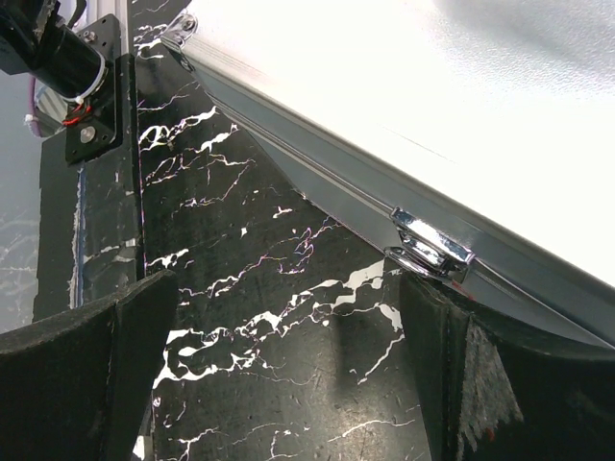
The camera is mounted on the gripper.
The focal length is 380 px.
Question: Distance of the spot at pixel (328, 335) from the lens in cm?
Answer: 25.1 cm

Question: between the spot at pixel (412, 187) and the spot at pixel (572, 188) which is further from camera
Answer: The spot at pixel (412, 187)

Question: Distance from camera: which is greater, the spot at pixel (422, 424) or the spot at pixel (0, 132)?
Answer: The spot at pixel (0, 132)

Question: Give me the depth of the spot at pixel (358, 289). Measure in cm.
Answer: 25.3 cm

Question: Judging from the image, how far is the spot at pixel (358, 289) from the spot at pixel (111, 264) in cm?
Answer: 22.8 cm

Question: how far away is the spot at pixel (111, 264) from the camera in this shot
Measure in cm.
Answer: 33.9 cm

